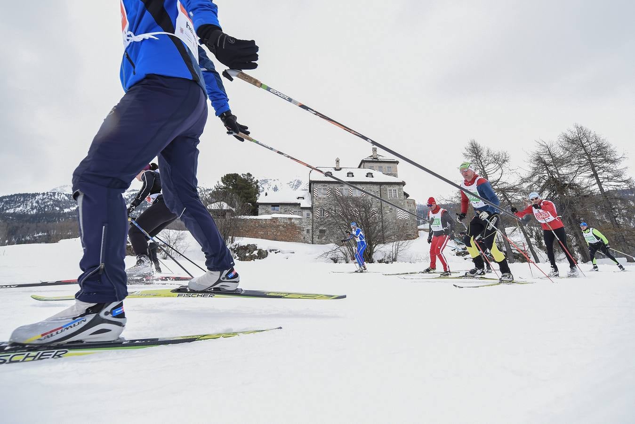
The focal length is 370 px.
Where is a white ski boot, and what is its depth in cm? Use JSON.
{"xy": [76, 325], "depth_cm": 87.0}
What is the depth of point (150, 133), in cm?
100.0
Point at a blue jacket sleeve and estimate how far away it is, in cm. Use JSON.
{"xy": [213, 84], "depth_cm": 155.1}
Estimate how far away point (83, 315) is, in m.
0.892
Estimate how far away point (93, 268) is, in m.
0.920
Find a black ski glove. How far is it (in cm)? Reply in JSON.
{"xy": [229, 47], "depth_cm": 110.8}
